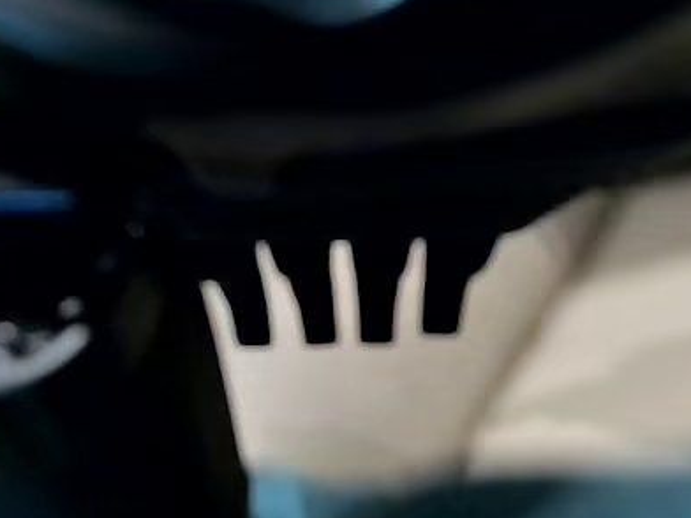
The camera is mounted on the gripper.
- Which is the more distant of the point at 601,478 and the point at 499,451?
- The point at 499,451, I'd say.
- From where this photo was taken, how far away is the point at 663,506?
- It's 7 centimetres away.
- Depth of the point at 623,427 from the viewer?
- Looks like 24 centimetres.
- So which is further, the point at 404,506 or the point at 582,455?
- Probably the point at 582,455.
